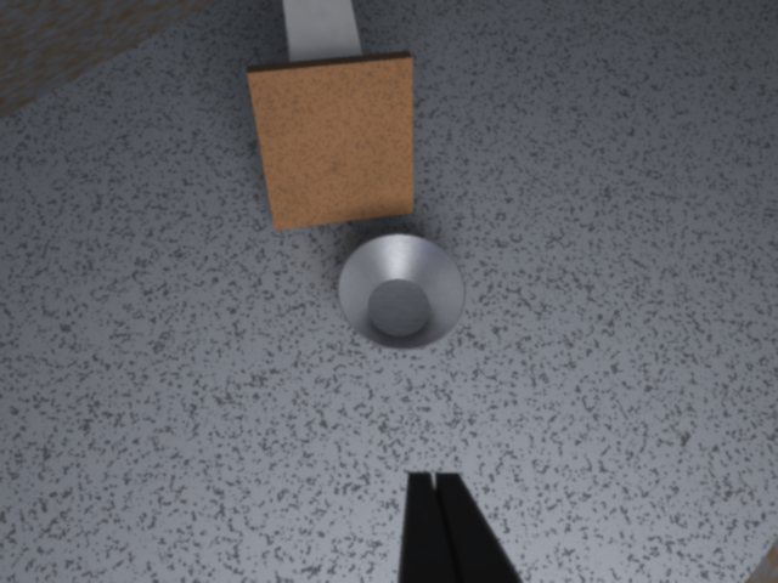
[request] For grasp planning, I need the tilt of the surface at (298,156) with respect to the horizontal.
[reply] 64°
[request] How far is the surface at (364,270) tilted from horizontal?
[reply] 56°
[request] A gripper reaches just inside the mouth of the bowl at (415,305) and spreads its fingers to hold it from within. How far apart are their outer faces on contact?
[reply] 9 cm
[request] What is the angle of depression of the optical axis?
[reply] 65°
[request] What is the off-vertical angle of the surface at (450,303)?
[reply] 34°
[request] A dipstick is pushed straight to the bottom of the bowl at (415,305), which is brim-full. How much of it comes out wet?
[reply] 3 cm
